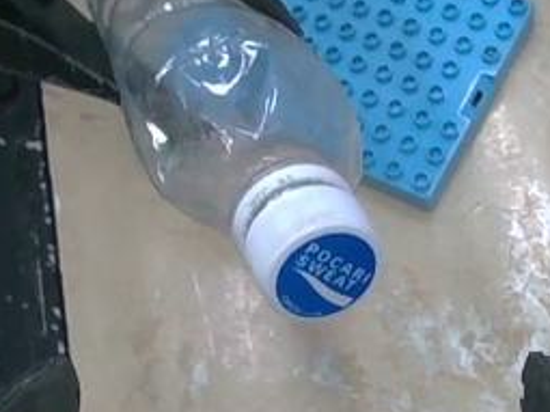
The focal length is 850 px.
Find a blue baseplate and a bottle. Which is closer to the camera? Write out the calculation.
Blue baseplate: at (419, 39), depth ≈ 46.0 cm
Bottle: at (240, 119), depth ≈ 21.1 cm
Comparison: 21.1 < 46.0
Closer: bottle
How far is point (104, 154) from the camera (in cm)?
50.5
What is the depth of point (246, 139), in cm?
20.9
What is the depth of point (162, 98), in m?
0.22
